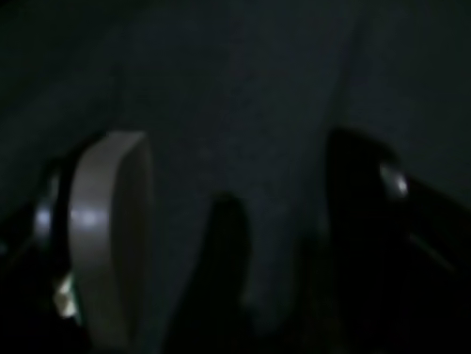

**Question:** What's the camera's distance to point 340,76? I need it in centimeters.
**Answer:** 22.1

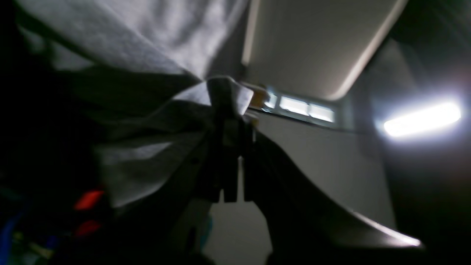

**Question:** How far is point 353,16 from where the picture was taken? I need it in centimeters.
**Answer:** 66.4

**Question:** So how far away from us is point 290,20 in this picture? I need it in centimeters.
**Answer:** 73.6

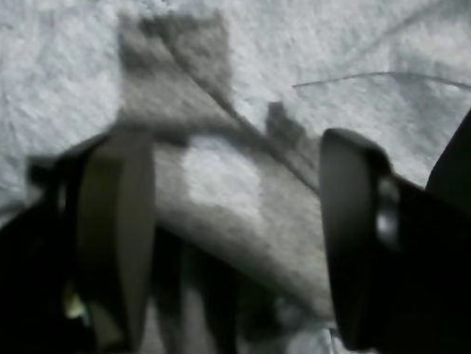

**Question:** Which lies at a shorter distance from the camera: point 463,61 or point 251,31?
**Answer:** point 251,31

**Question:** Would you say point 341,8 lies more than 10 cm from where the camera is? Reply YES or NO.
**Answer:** YES.

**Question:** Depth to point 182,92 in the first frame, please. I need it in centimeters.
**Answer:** 22.5

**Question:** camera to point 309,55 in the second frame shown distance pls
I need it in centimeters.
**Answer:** 80.5

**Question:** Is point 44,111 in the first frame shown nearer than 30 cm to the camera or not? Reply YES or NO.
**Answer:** YES.

